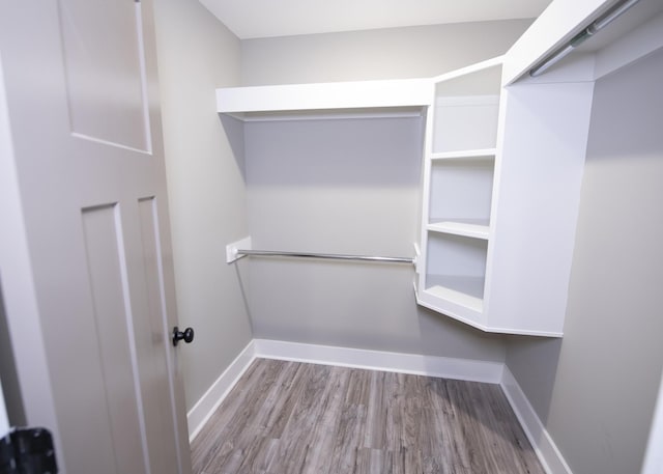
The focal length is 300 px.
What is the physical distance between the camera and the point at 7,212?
0.48 m

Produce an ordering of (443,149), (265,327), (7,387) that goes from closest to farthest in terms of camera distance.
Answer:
(7,387)
(443,149)
(265,327)

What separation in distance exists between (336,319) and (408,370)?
25.5 inches

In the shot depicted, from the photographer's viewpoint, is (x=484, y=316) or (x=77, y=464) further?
(x=484, y=316)

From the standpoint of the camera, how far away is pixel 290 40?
1977 mm

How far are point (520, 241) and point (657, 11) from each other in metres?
0.84

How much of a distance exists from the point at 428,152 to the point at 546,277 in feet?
2.76

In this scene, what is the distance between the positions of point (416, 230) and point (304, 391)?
1.32 metres

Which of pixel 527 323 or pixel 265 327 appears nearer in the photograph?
pixel 527 323

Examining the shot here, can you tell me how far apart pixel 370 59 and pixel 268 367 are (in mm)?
2280

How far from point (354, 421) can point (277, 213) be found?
4.74 ft

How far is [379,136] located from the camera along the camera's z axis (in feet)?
6.58

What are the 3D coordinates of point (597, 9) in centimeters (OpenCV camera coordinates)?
(67, -57, 75)

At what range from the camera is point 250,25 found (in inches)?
72.5

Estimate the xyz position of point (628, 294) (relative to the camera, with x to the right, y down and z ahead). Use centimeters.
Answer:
(100, 19, 101)

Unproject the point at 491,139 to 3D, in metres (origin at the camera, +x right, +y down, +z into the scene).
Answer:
(0.93, -0.56, 1.73)

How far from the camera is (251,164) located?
2.18 m

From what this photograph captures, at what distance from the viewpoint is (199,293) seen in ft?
5.51

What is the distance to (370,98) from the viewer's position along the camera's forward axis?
1658 millimetres

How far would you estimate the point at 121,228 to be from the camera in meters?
0.76

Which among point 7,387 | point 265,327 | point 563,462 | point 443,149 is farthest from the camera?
point 265,327

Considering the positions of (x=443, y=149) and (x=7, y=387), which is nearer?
(x=7, y=387)

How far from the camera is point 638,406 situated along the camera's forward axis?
0.95 metres
